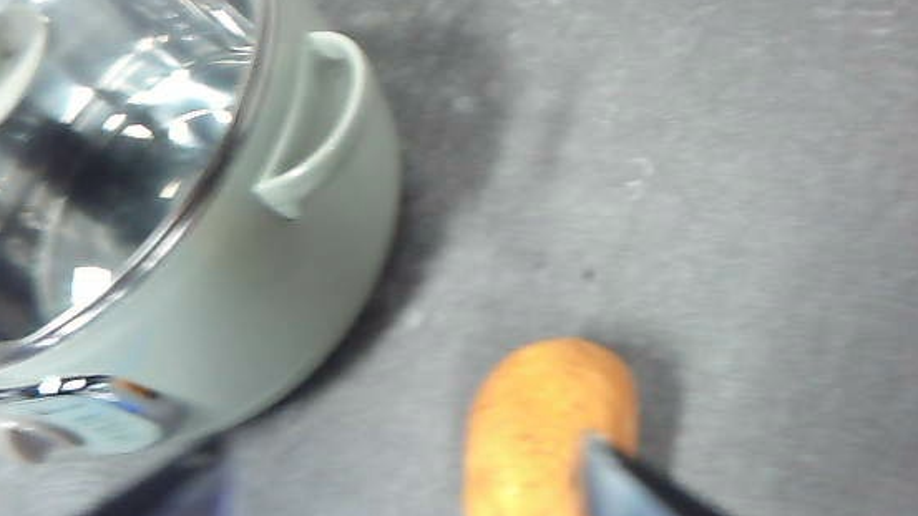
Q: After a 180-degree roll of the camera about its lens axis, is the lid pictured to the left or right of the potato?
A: Right
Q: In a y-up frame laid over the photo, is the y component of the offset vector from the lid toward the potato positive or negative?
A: Negative
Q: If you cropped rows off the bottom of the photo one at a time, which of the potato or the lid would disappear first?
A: The potato
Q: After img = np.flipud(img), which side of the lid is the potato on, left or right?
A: Right
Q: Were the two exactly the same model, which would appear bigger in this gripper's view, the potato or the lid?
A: The potato
